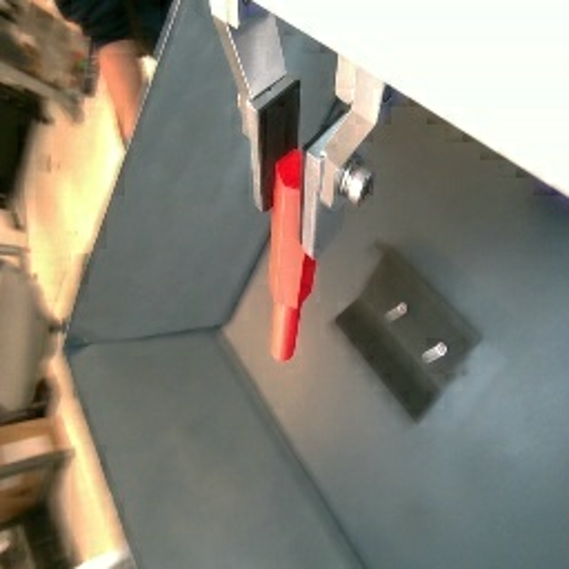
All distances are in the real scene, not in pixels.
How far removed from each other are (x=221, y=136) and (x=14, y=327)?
1659 mm

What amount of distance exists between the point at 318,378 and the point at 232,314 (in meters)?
0.157

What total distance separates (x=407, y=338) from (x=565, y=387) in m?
0.136

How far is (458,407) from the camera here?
1.145 feet

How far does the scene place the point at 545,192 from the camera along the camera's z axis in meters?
0.311

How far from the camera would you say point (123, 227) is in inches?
17.62

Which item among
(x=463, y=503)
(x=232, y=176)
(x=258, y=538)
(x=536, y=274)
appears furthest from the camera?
(x=232, y=176)

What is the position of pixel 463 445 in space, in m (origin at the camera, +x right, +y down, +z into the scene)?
(0.186, 0.122, 0.345)

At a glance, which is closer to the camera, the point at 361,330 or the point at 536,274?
the point at 536,274

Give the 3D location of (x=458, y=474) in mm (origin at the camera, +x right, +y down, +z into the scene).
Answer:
(182, 144, 345)

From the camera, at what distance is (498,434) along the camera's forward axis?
12.95 inches

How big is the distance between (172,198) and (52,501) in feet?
7.835

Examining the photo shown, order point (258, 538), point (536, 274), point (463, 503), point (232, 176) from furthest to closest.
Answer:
1. point (232, 176)
2. point (258, 538)
3. point (463, 503)
4. point (536, 274)

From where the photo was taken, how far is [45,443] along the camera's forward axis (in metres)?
2.028

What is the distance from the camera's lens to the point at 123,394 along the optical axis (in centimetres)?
48.4

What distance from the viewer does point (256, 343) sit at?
49.3 centimetres

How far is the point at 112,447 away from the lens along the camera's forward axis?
1.475 ft

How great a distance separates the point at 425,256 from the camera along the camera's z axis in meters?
0.376

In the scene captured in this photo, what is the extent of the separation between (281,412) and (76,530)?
2.131 metres

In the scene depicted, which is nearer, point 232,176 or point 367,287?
point 367,287

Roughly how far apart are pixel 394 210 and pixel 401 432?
18.7 centimetres

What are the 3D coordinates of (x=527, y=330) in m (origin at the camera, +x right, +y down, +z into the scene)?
(0.234, 0.032, 0.322)

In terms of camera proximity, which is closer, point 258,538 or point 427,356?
point 427,356
